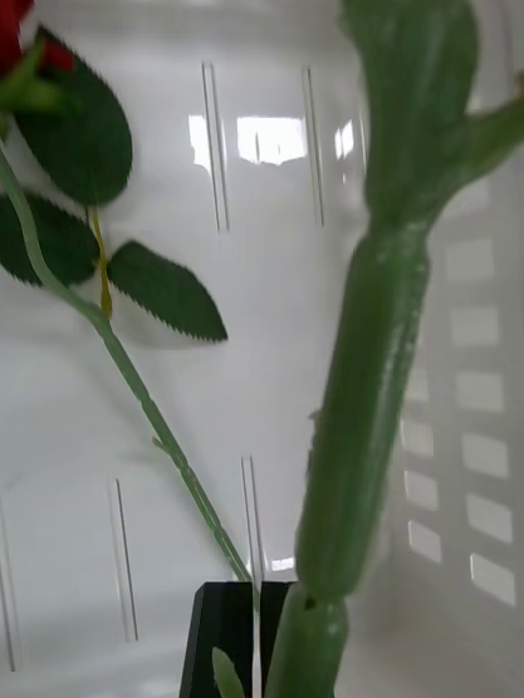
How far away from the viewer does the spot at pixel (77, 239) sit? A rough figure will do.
19 cm

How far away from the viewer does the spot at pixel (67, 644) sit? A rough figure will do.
21 cm

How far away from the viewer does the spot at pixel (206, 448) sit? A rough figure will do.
22 cm

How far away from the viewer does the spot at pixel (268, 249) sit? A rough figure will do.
23 cm

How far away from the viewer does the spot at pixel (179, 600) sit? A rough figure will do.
22 cm

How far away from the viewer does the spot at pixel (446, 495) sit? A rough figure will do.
21 cm

